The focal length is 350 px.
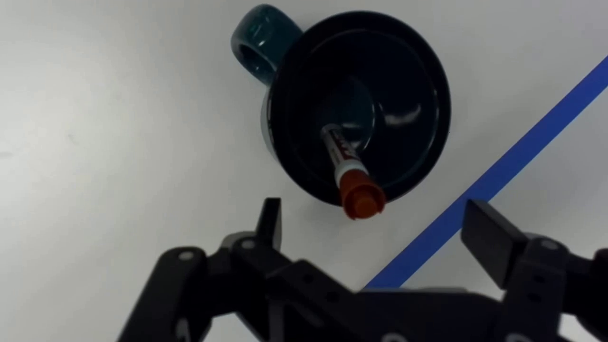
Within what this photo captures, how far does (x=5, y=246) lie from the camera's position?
0.231 meters

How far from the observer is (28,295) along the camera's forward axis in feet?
0.781

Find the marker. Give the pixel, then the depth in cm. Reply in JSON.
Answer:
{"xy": [351, 166], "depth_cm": 17.5}

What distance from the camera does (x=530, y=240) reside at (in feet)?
0.395

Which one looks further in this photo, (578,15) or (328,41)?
(578,15)

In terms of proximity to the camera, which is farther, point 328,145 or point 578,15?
point 578,15

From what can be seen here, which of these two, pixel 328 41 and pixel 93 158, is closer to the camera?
pixel 328 41

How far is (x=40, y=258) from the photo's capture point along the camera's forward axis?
0.237 meters

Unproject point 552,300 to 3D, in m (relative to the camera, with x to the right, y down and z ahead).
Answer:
(0.059, 0.031, 0.084)

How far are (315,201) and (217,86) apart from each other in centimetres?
11.4

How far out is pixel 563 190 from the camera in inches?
13.15

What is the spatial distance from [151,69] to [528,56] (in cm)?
31.0

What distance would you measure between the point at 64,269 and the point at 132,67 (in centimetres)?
14.7

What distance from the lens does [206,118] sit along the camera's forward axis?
250 millimetres

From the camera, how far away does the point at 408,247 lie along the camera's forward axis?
0.302 metres

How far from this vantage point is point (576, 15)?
0.313 m

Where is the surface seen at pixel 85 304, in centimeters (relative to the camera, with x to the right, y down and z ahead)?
(-15.6, 9.3, 24.7)

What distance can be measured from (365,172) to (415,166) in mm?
52
